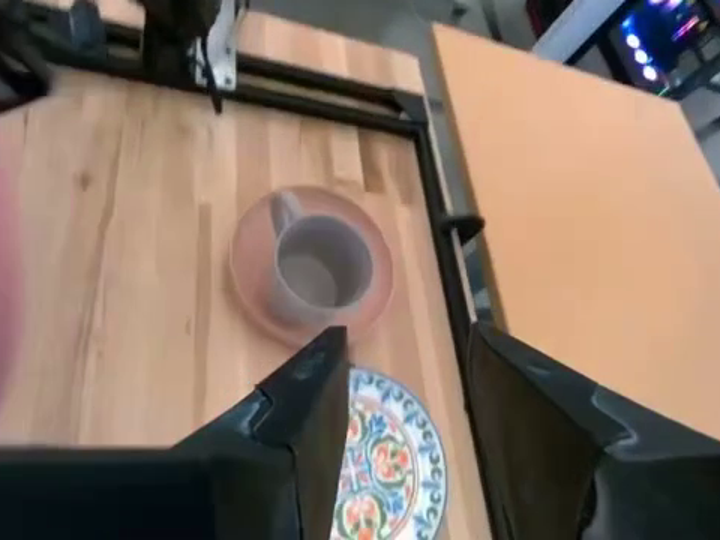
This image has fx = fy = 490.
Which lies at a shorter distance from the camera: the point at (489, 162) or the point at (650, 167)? the point at (489, 162)
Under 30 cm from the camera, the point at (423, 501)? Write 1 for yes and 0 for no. 0
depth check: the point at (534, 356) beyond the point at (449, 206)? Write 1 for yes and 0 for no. 0
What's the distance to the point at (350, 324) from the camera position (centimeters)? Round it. 55 cm
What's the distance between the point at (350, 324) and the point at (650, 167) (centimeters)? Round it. 80 cm
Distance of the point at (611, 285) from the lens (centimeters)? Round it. 78 cm
